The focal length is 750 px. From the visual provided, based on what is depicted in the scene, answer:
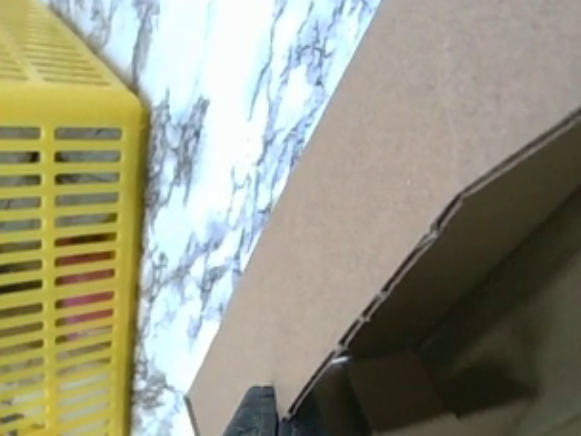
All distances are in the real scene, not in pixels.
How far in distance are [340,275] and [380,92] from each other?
3.0cm

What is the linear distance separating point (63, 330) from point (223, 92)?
0.219m

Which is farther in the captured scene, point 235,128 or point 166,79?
point 166,79

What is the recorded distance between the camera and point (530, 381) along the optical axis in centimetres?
21.3

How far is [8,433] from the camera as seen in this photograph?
1.709 ft

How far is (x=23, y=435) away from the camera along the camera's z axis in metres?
0.530

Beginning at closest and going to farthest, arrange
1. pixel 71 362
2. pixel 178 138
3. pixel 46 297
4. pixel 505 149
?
1. pixel 505 149
2. pixel 178 138
3. pixel 46 297
4. pixel 71 362

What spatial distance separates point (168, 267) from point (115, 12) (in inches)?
6.88

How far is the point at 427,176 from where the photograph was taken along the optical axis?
106 mm

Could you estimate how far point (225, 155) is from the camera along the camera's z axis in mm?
395

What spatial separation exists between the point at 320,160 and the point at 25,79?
35.0 cm

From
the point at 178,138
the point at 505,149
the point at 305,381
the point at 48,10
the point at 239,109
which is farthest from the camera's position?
the point at 48,10

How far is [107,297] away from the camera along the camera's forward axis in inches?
20.47

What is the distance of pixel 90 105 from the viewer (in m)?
0.452

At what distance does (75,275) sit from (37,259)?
0.096 ft

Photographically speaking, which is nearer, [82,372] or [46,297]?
[46,297]

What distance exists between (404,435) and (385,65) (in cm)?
13.0

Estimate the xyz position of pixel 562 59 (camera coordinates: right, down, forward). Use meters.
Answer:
(0.032, -0.018, 0.089)

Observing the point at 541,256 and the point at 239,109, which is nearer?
the point at 541,256

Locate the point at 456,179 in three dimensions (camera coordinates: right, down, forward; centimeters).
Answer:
(2.2, -0.5, 10.0)

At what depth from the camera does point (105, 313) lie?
1.721 feet

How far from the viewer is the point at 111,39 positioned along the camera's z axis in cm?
53.2

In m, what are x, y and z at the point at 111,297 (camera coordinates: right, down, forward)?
(-0.125, 0.056, 0.522)
